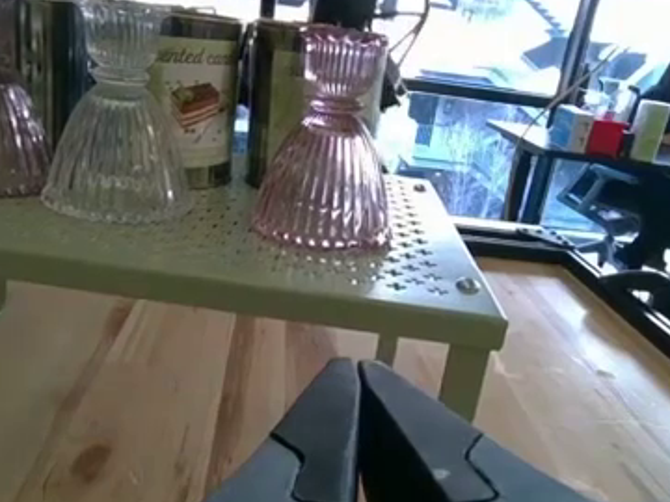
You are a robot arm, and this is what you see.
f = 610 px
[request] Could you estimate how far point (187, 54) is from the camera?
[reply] 0.289 meters.
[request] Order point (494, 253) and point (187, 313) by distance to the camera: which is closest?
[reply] Point (187, 313).
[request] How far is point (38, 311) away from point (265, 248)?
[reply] 0.324 meters.
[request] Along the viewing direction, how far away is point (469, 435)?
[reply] 0.074 meters.
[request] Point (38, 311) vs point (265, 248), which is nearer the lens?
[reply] Point (265, 248).
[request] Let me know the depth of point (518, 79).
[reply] 3.710 meters.
